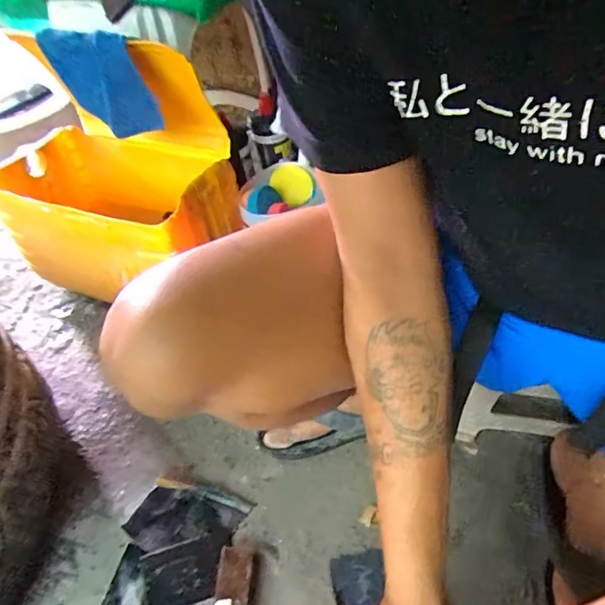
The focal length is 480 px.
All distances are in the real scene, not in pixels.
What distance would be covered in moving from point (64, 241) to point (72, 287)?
9.7 cm

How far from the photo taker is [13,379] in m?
0.61

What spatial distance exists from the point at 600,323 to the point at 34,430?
0.64m

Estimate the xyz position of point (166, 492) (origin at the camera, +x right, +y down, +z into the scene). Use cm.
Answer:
(-19.0, 26.7, 67.3)

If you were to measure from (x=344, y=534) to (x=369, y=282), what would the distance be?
40.7 cm

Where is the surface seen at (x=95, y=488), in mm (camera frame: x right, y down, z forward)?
(-294, 263, 682)

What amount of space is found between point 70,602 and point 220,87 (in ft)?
3.32

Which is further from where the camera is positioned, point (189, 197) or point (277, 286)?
point (189, 197)

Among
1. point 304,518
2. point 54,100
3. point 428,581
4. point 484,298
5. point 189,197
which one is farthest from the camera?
point 54,100

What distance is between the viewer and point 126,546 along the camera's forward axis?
627 mm

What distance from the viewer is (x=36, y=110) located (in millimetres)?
1161

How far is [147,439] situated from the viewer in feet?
2.39

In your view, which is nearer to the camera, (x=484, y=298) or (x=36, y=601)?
(x=484, y=298)

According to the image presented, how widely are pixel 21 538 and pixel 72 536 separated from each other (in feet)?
0.26

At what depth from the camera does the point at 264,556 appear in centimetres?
60.3

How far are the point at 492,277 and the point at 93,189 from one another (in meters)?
0.81

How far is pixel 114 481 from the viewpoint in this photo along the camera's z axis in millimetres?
688

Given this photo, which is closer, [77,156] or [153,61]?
[153,61]

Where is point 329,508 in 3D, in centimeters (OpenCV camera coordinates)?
(3.5, 27.0, 63.2)

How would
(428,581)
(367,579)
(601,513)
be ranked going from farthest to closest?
(367,579)
(601,513)
(428,581)

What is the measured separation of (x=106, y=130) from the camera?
900mm

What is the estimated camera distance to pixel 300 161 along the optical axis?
2.771 feet

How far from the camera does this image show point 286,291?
358 millimetres
